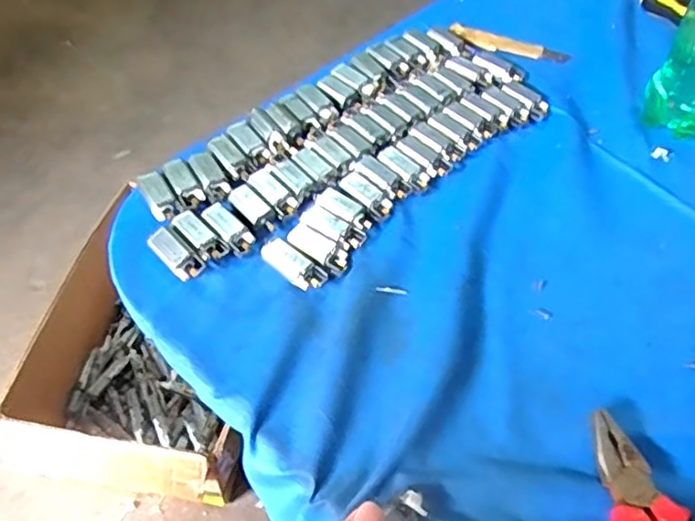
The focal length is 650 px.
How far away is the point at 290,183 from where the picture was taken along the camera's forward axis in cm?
48.6

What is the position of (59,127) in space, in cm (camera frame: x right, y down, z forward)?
(-60.4, -28.0, 136.0)

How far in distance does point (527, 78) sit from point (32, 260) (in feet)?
3.34

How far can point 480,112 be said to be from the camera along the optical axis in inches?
21.31

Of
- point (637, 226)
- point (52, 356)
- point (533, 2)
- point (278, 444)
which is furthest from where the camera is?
point (52, 356)

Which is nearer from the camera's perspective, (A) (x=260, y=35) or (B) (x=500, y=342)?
(B) (x=500, y=342)

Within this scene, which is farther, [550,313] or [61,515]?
[61,515]

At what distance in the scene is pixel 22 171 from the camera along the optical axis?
4.238 feet

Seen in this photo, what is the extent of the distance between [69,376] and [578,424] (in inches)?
33.01

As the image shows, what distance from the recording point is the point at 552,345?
16.76 inches

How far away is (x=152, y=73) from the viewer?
154.0 centimetres

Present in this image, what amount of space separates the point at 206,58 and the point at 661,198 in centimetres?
131.8

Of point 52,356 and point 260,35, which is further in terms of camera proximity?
point 260,35

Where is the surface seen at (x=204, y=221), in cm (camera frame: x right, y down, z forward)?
(-10.1, -2.7, 45.7)

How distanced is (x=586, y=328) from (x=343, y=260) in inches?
6.72

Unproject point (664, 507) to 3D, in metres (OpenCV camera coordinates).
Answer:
(0.170, 0.133, 0.347)

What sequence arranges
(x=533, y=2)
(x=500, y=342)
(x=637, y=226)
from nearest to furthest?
(x=500, y=342), (x=637, y=226), (x=533, y=2)

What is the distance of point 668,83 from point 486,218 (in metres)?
0.21

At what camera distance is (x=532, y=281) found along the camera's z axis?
454 millimetres

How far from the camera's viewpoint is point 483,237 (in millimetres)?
471

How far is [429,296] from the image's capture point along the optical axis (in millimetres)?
440

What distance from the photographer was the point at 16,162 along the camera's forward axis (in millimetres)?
1310

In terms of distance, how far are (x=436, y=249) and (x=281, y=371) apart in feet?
0.47
